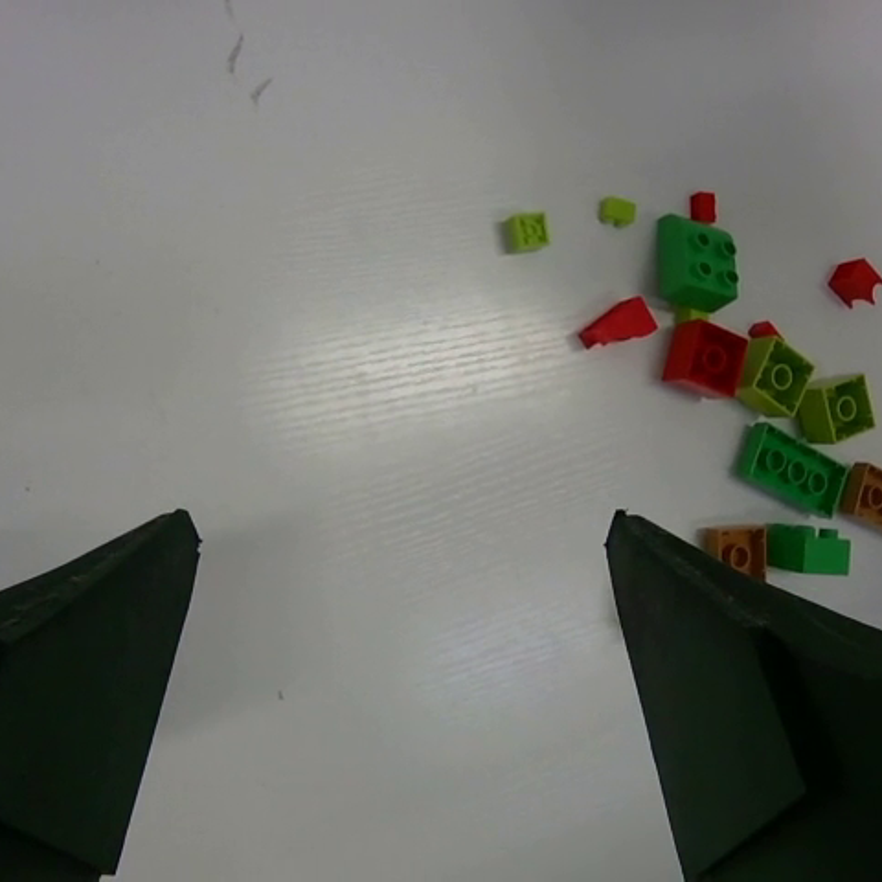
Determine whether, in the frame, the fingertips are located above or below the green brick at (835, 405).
below
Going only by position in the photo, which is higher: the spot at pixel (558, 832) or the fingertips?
the fingertips
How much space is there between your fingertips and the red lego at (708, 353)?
10.6 inches
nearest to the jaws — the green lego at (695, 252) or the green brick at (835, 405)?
the green lego
